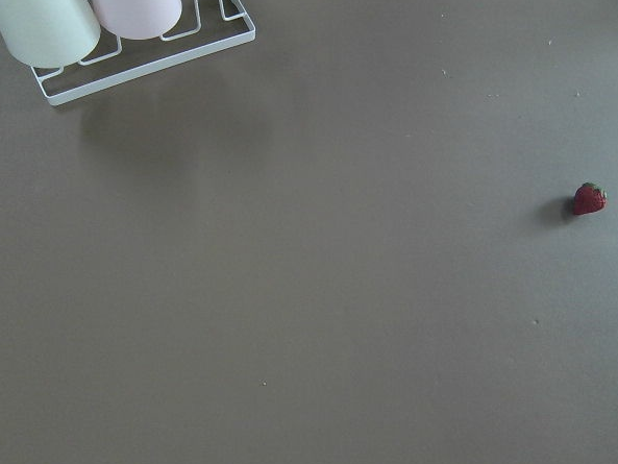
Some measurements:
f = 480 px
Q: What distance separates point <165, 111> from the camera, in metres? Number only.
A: 0.507
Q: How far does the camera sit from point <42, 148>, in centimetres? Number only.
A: 47.5
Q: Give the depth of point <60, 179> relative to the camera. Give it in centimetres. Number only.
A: 46.7
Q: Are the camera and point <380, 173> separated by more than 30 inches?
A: No.
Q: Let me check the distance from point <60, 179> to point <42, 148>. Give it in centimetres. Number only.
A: 3.9
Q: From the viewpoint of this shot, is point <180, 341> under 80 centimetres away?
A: Yes.
